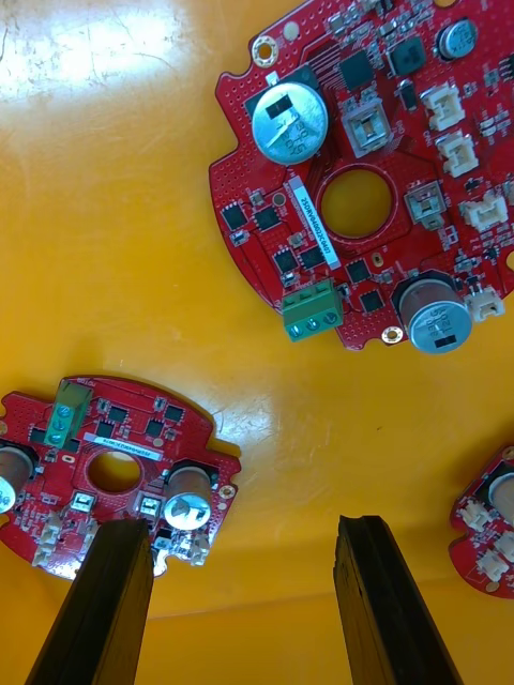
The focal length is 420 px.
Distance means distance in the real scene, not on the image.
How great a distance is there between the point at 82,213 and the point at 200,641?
0.665 ft

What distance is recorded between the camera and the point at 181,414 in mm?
147

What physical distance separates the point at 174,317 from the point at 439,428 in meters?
0.106

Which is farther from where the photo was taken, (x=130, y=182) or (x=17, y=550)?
(x=17, y=550)

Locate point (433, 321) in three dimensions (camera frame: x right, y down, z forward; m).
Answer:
(0.048, -0.003, 0.108)

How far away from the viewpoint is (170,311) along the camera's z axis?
0.435ft

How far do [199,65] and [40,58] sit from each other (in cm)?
3.9

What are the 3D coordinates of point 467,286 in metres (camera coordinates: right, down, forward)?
(0.062, -0.013, 0.118)

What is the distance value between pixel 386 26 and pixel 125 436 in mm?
138

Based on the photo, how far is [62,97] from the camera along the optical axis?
4.12 inches

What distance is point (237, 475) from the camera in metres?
0.165

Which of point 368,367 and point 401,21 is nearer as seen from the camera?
point 401,21

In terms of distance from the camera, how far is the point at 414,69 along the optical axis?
0.092 metres

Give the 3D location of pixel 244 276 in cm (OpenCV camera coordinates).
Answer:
(-0.1, -1.6, 12.5)

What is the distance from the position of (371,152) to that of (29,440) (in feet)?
0.461

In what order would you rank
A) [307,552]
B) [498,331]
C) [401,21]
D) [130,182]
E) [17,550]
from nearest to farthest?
[401,21], [130,182], [498,331], [17,550], [307,552]

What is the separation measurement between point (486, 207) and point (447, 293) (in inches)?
0.89

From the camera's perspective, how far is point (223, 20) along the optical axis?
0.320 feet

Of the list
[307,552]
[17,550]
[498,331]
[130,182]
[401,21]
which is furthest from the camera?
[307,552]

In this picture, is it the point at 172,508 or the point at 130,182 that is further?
the point at 172,508

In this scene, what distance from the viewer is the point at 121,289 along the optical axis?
12.9 cm

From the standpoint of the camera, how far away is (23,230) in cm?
12.0

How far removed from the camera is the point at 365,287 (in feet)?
0.403
